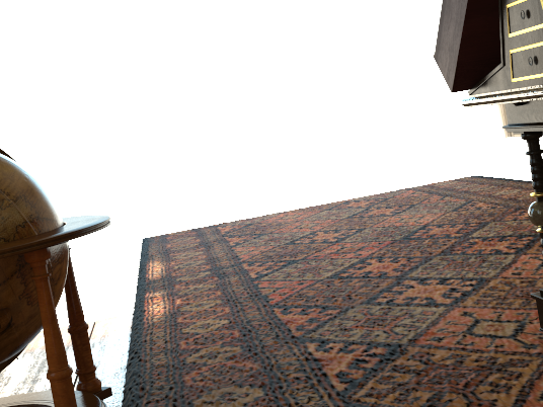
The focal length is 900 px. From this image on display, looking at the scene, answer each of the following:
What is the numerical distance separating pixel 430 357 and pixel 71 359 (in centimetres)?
244

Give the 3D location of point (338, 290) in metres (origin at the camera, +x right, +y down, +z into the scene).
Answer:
(0.46, 0.59, 6.20)

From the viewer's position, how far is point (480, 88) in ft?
13.9

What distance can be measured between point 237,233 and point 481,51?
6609 mm

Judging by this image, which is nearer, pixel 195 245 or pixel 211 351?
pixel 211 351

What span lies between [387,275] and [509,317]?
5.66 feet

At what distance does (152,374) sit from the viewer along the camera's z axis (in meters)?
4.85

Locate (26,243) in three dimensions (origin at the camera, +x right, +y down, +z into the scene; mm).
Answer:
(-835, 136, 3070)

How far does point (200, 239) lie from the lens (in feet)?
34.9

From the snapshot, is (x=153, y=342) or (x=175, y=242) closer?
(x=153, y=342)

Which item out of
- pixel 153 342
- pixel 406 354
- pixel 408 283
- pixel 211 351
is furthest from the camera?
pixel 408 283

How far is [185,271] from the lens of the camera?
8283 mm

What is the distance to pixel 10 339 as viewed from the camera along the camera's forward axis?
3344mm

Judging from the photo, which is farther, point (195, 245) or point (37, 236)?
point (195, 245)

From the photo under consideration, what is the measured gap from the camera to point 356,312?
5.45 metres

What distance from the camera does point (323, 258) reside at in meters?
7.64

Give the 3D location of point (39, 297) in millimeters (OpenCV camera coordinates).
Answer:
(-822, 330, 3188)

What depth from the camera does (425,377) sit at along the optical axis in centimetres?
398

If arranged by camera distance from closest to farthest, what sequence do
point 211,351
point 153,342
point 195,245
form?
point 211,351 < point 153,342 < point 195,245

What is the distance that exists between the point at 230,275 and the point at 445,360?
11.9ft

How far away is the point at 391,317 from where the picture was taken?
5161mm

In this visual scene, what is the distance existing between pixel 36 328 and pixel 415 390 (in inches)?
62.0

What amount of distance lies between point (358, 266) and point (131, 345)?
2079mm
